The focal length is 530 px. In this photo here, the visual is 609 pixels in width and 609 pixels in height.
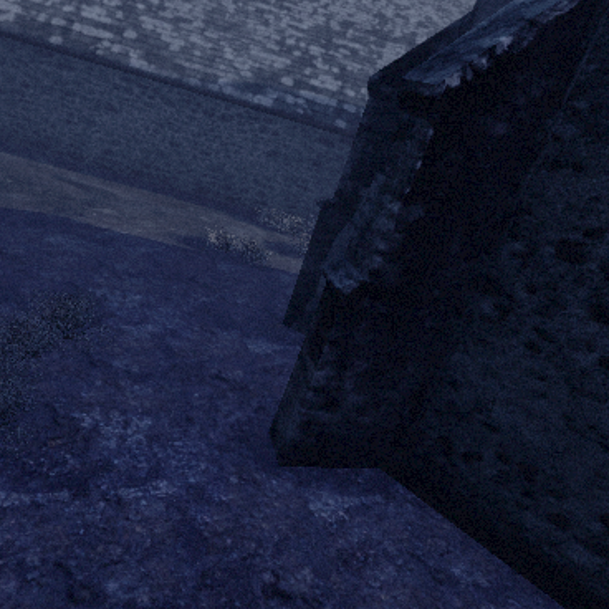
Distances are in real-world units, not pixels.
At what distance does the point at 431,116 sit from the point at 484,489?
3747 mm

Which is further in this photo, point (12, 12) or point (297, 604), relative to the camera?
point (12, 12)

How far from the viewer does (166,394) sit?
649 cm

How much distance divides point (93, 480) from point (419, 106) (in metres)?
4.53

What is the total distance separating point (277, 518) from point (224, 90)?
1267 cm

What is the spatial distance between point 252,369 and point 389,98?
4295 millimetres

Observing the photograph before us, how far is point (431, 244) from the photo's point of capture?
16.9ft

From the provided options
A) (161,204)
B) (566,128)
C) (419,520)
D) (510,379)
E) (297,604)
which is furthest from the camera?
(161,204)

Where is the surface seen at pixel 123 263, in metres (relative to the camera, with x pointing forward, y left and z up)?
(9.80, 3.41, 0.72)

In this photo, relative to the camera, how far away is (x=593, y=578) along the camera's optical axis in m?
5.01

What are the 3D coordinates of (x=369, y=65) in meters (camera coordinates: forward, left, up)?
(16.31, -1.85, 6.91)

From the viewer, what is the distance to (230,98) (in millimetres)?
14851

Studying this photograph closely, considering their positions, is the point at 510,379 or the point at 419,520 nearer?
the point at 510,379

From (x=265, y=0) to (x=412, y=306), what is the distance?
47.8 feet

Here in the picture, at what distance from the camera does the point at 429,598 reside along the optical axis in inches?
189

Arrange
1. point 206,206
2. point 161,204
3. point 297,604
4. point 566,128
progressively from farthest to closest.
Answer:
point 206,206 > point 161,204 > point 566,128 > point 297,604

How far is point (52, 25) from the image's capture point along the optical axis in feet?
47.7

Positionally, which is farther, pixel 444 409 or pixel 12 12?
pixel 12 12

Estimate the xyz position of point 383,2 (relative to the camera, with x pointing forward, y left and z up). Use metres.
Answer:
(17.61, -2.39, 9.35)

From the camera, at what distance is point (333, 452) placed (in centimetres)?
603

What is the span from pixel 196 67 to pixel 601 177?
42.2 feet

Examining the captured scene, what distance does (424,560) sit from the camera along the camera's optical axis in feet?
17.2

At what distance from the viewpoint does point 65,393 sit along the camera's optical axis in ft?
19.5
